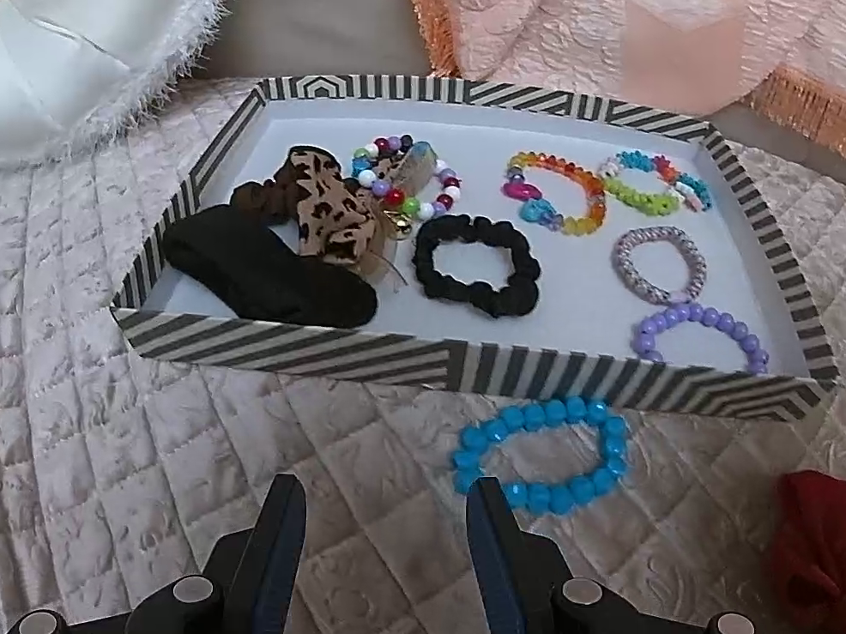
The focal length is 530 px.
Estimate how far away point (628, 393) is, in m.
0.20
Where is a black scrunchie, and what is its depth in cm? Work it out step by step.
Pixel: (516, 299)
Edge pixels: (414, 252), (539, 277)
Span in pixels = sqrt((539 - 414)^2 + (277 - 252)^2) = 127 px
Actual span: about 6.1 cm
Distance = focal length * actual span / span in pixels = 530 * 6.1 / 127 = 25.5 cm
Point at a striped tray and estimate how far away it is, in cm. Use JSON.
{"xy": [415, 358], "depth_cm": 20.0}
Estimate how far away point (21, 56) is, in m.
0.29
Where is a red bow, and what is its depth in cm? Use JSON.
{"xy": [811, 555], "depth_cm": 14.0}
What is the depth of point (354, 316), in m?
0.23
